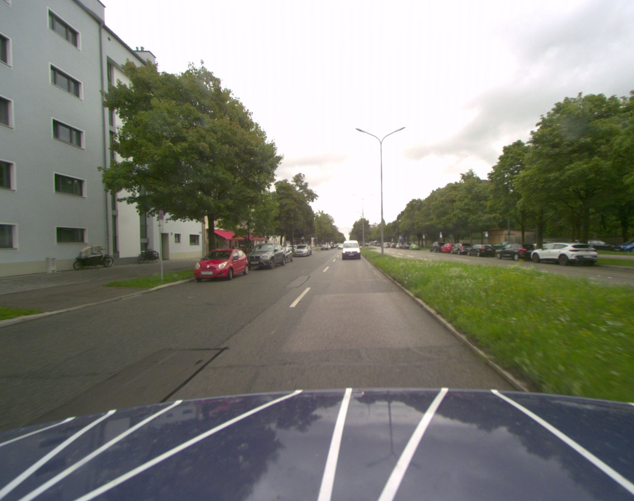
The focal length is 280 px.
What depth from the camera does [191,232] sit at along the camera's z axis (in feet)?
100

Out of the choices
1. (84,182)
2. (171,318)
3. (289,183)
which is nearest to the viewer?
(171,318)

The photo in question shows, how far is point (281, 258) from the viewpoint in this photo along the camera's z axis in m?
21.5

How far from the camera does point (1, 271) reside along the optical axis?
47.4 ft

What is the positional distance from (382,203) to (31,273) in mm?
20679

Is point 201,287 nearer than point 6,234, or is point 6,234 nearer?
point 201,287

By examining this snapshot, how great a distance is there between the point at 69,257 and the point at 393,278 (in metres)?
18.0

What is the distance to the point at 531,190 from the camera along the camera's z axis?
73.2 feet

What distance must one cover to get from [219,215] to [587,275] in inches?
806

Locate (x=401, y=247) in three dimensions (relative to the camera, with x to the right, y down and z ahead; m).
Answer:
(23.48, -0.94, 74.71)

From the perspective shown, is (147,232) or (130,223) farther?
(147,232)

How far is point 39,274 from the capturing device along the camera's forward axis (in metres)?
16.0

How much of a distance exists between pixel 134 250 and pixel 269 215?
10.2 m

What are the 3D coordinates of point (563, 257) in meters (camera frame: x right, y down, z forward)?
(16.04, 0.46, 16.56)

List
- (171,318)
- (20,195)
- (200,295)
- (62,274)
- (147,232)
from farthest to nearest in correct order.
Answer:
(147,232) → (62,274) → (20,195) → (200,295) → (171,318)

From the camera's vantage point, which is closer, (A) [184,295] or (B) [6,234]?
(A) [184,295]

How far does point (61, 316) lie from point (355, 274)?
1108 centimetres

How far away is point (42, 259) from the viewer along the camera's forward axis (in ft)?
53.2

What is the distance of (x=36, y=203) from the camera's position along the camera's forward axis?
15.9 meters

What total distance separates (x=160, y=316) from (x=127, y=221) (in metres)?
18.1

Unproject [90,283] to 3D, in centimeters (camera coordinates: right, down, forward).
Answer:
(-952, 141, 1339)

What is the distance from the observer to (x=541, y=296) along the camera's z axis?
19.3 feet

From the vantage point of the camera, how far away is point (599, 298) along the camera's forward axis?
5.66 m
